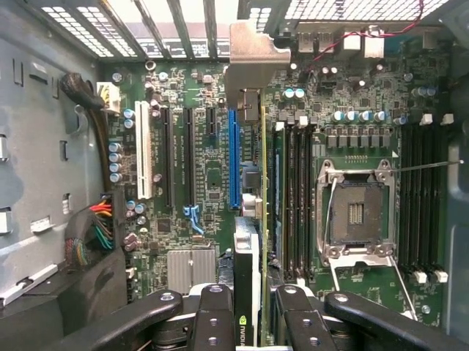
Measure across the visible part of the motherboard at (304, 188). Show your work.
True size ≈ 30.3 cm
Endpoints: (125, 195), (443, 183)
Size in pixels = √((443 − 125)² + (195 − 183)²) = 318 px
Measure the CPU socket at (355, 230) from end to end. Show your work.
True size ≈ 8.9 cm
Endpoints: (355, 170), (355, 265)
Size in pixels = 265 − 170 = 95 px
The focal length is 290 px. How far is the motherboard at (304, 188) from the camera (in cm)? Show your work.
Depth = focal length × true size / size in pixels = 290 × 30.3 / 318 = 27.6 cm
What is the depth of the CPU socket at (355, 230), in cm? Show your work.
Depth = focal length × true size / size in pixels = 290 × 8.9 / 95 = 27.2 cm
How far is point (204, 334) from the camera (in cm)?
7.8
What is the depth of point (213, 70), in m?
0.264
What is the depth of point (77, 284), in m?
0.173
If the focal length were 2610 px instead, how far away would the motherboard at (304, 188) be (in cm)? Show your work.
Depth = focal length × true size / size in pixels = 2610 × 30.3 / 318 = 248.7 cm
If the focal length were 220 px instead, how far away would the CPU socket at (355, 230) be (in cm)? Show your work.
Depth = focal length × true size / size in pixels = 220 × 8.9 / 95 = 20.6 cm
